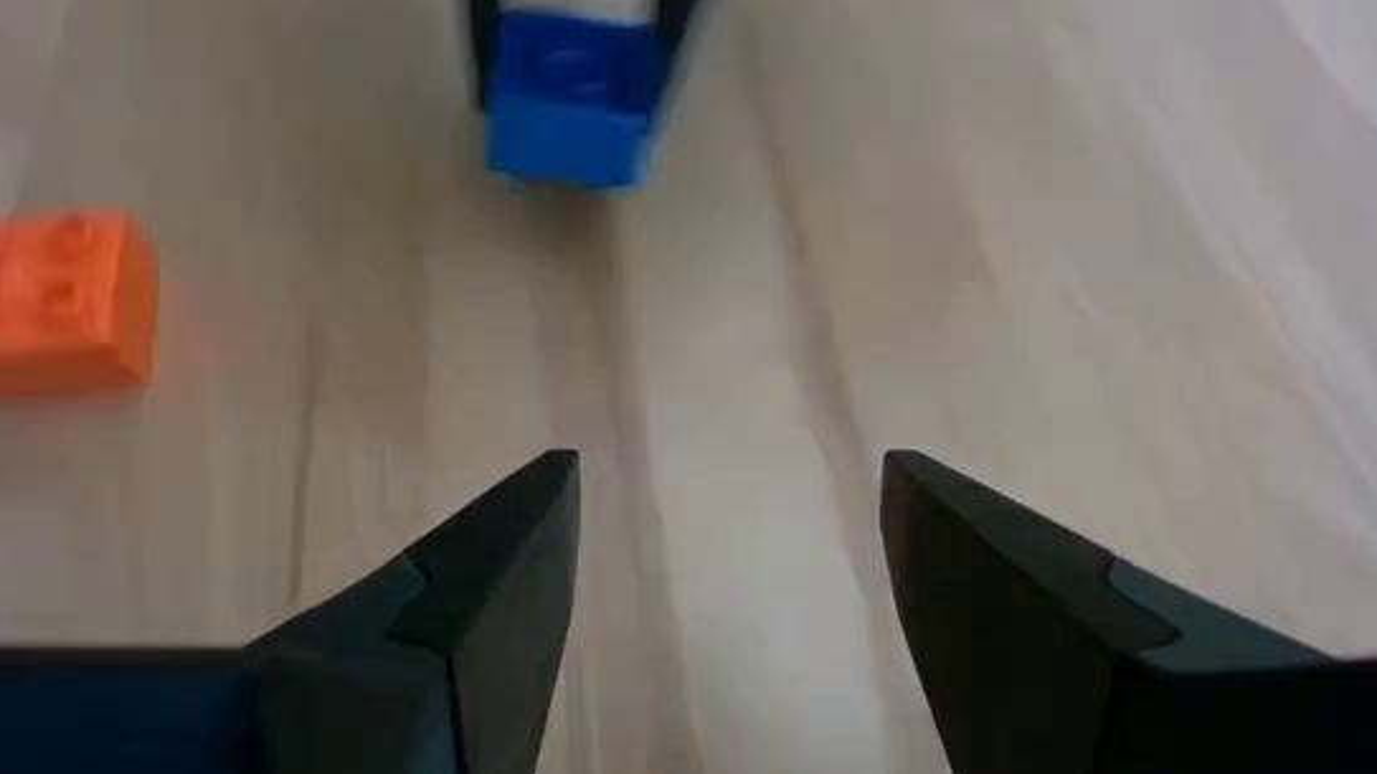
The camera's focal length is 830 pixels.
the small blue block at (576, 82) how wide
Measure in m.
About 0.033m.
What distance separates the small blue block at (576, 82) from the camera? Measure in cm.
About 16.5cm.
